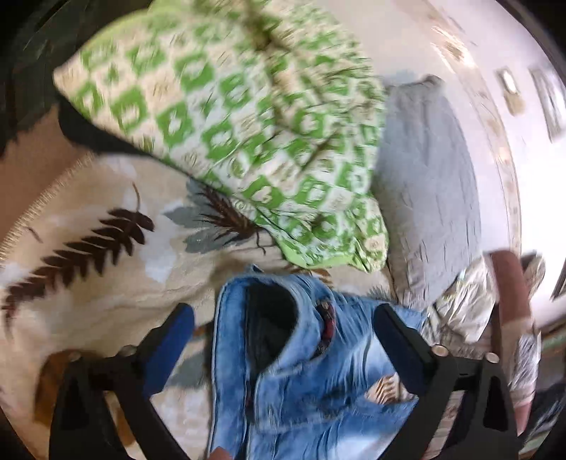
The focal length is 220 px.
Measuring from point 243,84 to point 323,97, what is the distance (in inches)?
4.68

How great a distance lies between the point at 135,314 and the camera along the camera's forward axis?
162 millimetres

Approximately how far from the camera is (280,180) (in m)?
0.24

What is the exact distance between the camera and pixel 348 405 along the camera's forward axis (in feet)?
0.84

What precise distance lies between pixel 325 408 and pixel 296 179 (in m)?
0.31

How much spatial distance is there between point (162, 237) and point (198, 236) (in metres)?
0.04

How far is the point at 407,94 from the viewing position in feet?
1.09

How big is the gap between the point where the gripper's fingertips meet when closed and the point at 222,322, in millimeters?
108

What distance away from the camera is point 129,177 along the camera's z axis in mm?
196

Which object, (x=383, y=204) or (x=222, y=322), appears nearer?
(x=222, y=322)

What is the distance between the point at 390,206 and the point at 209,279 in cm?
35.7

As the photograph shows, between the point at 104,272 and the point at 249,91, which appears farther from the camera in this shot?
the point at 249,91

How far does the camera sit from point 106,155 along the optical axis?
0.18m

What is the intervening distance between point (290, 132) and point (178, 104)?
136mm

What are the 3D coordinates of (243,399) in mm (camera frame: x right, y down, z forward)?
(-41, 169, 187)

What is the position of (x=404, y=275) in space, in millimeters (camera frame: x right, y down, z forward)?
(299, 79, 462)

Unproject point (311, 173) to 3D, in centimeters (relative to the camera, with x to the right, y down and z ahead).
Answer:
(3.5, -8.1, 24.3)

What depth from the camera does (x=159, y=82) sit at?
0.470 ft

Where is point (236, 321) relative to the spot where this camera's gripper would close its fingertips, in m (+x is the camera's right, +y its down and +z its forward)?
(-0.048, 0.049, 0.089)

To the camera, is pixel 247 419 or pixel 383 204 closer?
pixel 247 419

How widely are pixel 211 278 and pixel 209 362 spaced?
9.3 centimetres

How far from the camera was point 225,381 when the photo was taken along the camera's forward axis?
0.18 meters

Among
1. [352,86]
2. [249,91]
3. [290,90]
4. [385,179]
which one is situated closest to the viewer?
[249,91]

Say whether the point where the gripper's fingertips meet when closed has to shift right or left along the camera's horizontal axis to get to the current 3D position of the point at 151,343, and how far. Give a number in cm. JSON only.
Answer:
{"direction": "left", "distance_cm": 5.5}

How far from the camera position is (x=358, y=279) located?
42.8cm

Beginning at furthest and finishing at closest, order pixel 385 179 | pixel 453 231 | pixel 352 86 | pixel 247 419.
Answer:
pixel 453 231, pixel 385 179, pixel 352 86, pixel 247 419

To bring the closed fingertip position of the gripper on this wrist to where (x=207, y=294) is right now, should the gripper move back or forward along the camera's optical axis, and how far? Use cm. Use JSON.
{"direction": "forward", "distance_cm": 9.0}
